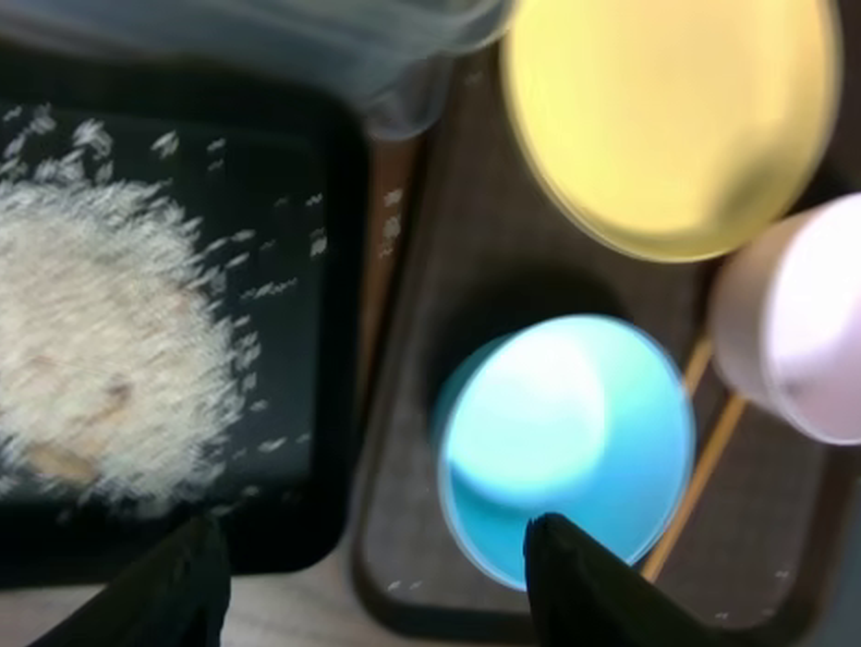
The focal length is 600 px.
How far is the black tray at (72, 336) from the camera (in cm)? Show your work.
Physical size ~ 19.0 cm
Edges: (72, 61), (72, 583)
Size in pixels = 583 - 61 = 522 px
Depth = focal length * physical size / size in pixels = 600 * 19.0 / 522 = 21.8 cm
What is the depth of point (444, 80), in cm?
26.9
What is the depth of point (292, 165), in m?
0.259
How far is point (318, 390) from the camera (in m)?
0.270
